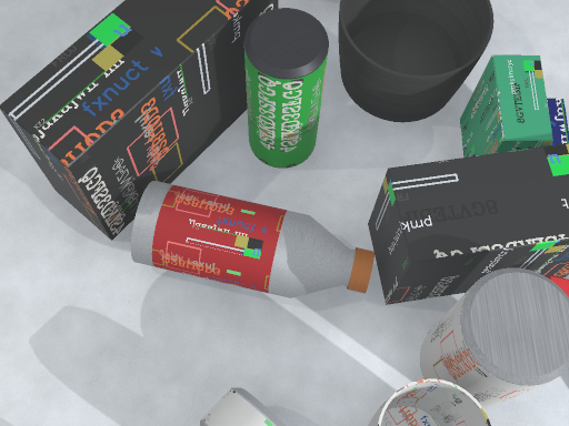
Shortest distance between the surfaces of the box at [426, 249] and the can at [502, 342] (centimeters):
1.7cm
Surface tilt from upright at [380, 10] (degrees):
8 deg
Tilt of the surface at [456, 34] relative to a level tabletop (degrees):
83 deg
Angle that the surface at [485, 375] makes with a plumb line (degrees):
1 deg
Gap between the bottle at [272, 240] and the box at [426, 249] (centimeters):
0.6cm
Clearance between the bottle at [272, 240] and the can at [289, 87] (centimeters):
4.5cm
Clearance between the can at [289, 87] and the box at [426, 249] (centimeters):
6.9cm
